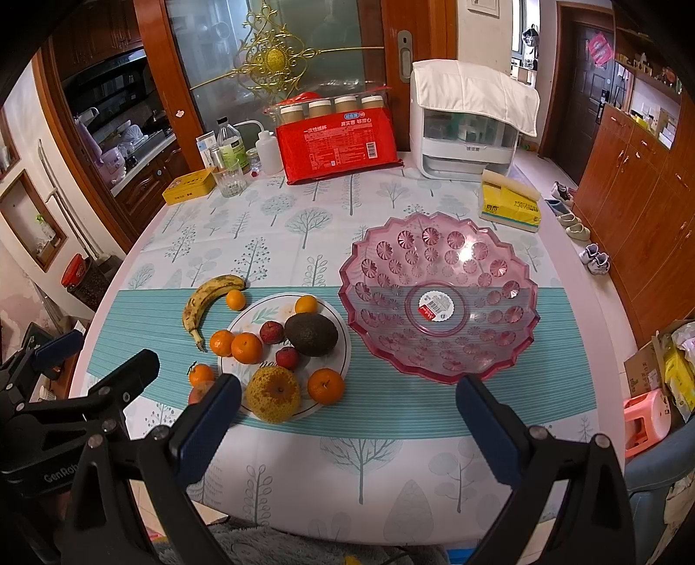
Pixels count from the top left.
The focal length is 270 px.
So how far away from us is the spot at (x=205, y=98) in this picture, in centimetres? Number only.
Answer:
57
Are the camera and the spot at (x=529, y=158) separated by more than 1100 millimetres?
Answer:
Yes
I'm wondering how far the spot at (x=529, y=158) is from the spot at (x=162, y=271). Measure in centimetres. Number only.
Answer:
328
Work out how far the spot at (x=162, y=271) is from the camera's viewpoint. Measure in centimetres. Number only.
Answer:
50
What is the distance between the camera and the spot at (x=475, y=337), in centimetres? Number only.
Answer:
33
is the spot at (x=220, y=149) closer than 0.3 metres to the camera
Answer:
No
